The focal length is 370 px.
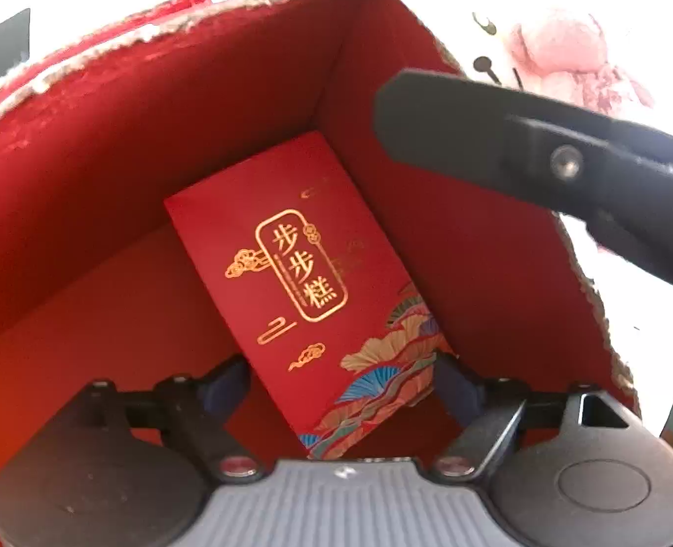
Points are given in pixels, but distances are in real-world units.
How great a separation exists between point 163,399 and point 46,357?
0.446ft

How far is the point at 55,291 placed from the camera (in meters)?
0.161

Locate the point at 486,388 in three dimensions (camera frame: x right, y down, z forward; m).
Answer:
(0.043, 0.033, 0.097)

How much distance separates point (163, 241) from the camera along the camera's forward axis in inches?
7.23

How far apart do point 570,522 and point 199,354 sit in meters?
0.179

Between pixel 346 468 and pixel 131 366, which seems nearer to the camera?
pixel 346 468

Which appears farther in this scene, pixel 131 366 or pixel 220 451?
pixel 131 366

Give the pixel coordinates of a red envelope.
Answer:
(308, 287)

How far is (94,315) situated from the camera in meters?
0.170

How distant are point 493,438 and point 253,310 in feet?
0.346

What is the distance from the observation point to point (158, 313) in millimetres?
180

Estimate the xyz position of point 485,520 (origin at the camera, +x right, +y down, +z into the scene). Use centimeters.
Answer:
(2.3, 3.9, 4.6)

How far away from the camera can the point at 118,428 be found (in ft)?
0.231

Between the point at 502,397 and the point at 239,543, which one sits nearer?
the point at 239,543

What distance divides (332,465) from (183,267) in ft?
0.498

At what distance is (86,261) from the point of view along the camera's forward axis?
160 millimetres

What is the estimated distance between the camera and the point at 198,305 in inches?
7.30

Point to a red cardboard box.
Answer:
(91,164)

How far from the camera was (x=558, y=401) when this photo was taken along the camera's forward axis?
82 mm
